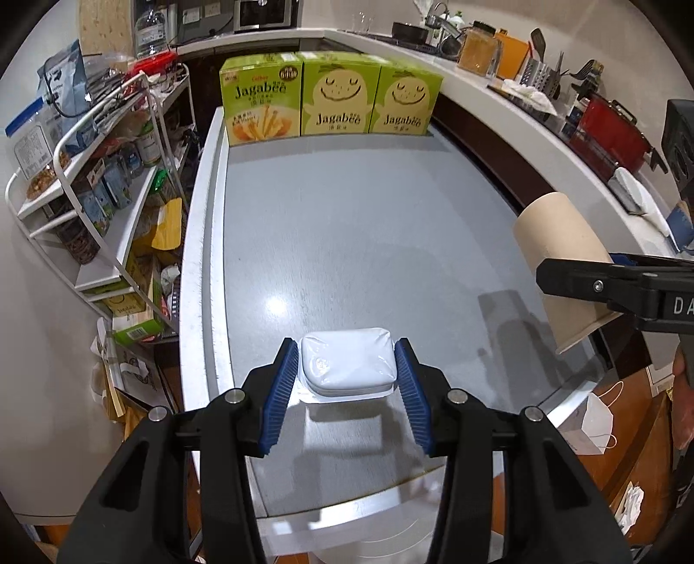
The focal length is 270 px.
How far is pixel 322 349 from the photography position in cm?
11.3

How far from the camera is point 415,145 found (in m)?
0.356

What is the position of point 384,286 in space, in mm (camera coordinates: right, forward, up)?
(33, 213, -2)

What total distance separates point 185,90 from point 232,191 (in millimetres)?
1100

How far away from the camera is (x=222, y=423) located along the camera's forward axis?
0.060m

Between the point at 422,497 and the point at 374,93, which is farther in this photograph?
the point at 374,93

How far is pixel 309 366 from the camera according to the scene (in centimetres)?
10.8

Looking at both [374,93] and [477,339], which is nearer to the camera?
[477,339]

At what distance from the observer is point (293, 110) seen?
29.4cm

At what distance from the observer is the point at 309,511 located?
11.8cm

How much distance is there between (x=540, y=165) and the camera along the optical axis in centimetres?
21.7

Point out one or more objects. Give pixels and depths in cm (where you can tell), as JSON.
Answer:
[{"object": "small white plastic tub", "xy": [347, 366], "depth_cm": 11.0}, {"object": "white wire rack", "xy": [100, 182]}, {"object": "grey table", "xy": [356, 225], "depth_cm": 24.5}, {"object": "paper cup", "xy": [560, 256]}]

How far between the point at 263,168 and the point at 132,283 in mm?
446

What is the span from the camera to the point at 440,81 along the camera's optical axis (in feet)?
0.958

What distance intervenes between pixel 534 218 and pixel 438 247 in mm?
116

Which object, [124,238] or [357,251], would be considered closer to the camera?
[357,251]

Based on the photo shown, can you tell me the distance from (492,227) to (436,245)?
94 millimetres

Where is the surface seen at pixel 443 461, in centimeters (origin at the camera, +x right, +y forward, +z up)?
(6.6, 14.1, -11.9)
